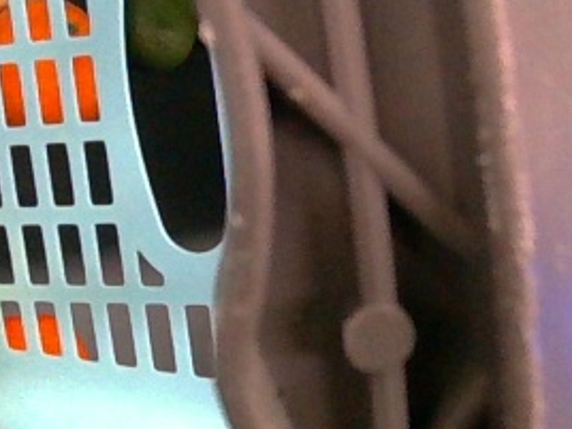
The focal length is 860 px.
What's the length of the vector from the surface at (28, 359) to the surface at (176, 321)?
The distance of the surface at (28, 359) from the surface at (176, 321) is about 0.065m.
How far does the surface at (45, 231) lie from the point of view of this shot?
From the lens, the surface at (45, 231) is about 0.292m away.
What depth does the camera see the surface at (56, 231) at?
The range from the camera to the surface at (56, 231) is 0.291m.
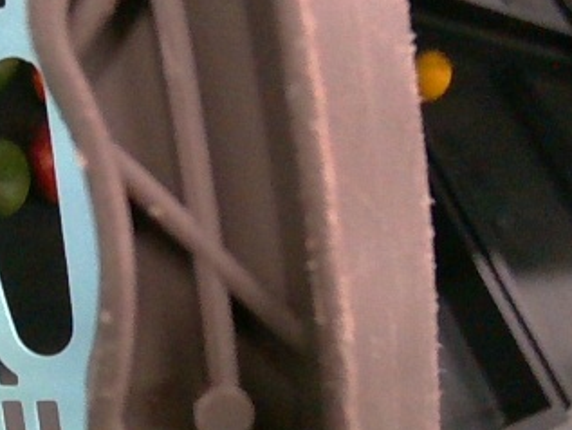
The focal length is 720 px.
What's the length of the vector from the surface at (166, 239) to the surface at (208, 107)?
The distance of the surface at (166, 239) from the surface at (208, 107) is about 0.013m.
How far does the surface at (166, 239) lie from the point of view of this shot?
From the lens, the surface at (166, 239) is about 0.068m away.
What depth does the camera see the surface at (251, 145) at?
The range from the camera to the surface at (251, 145) is 0.068m.
